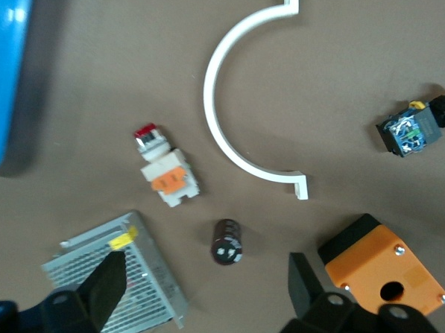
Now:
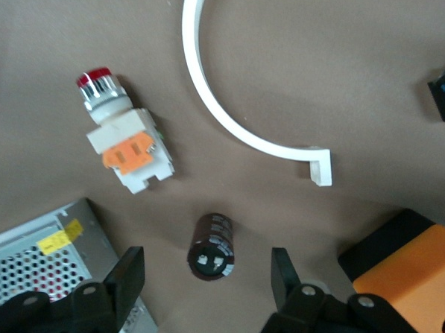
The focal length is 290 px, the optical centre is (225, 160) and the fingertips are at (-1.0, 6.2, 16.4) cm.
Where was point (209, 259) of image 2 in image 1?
[225, 251]
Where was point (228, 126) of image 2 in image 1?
[235, 160]
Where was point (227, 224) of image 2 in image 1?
[237, 226]
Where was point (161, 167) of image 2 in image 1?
[190, 189]
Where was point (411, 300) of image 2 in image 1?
[358, 276]
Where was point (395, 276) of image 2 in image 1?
[351, 261]
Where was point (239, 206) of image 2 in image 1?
[244, 213]
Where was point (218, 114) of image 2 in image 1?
[228, 152]
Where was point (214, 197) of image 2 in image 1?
[227, 207]
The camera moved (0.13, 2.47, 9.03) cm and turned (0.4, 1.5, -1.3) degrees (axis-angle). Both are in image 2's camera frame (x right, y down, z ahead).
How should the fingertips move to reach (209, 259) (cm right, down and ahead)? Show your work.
In image 1: (225, 251)
Lens distortion: small
Without the rotation = (225, 251) rotated by (-0.4, -1.5, 1.3) degrees = (215, 253)
Parallax in x = 215 − 209 = 6 px, too small to triangulate
Depth ≈ 17.9 cm
Right of the camera = (x − centre x) × depth ÷ focal length = (209 − 225) × 17.9 ÷ 290 = -1.0 cm
Down from the camera = (y − centre y) × depth ÷ focal length = (259 − 160) × 17.9 ÷ 290 = 6.1 cm
Offset = (right, down, depth) − fingertips = (-1.0, 6.1, 17.9) − (-1.0, 6.2, 16.4) = (0.0, -0.1, 1.5) cm
Between the fingers? maybe
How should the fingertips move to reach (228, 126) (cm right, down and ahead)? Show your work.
In image 1: (235, 160)
Lens distortion: small
Without the rotation = (235, 160) rotated by (-0.4, -1.5, 1.3) degrees = (227, 162)
Parallax in y = 162 − 126 = 36 px
Pixels from centre = 162 − 160 = 2 px
Depth = (focal length × move down − pixels from centre × move ahead) ÷ parallax = (290 × 2.47 − 2 × 9.03) ÷ 36 = (716.3 − 18.06) ÷ 36 = 698.24 ÷ 36 = 19.4 cm
Right of the camera = (x − centre x) × depth ÷ focal length = (228 − 225) × 19.4 ÷ 290 = 0.2 cm
Down from the camera = (y − centre y) × depth ÷ focal length = (126 − 160) × 19.4 ÷ 290 = -2.3 cm
Offset = (right, down, depth) − fingertips = (0.2, -2.3, 19.4) − (-1.0, 6.2, 16.4) = (1.2, -8.5, 3.0) cm
Between the fingers? no
